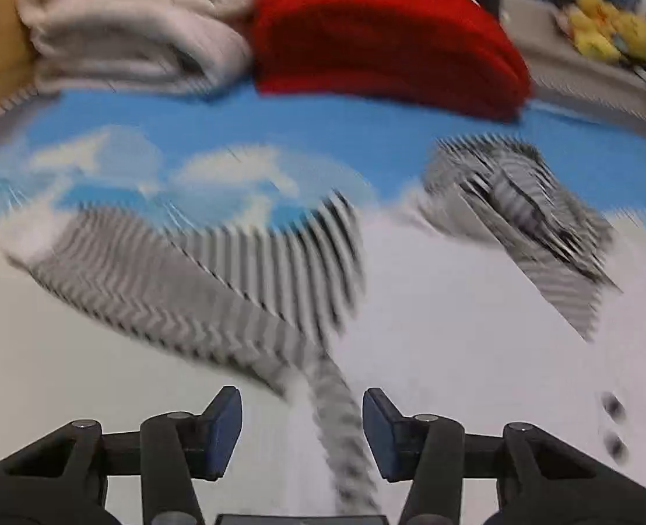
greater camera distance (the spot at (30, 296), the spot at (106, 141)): The spot at (106, 141).
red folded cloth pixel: (387, 41)
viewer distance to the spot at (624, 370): 0.355 meters.
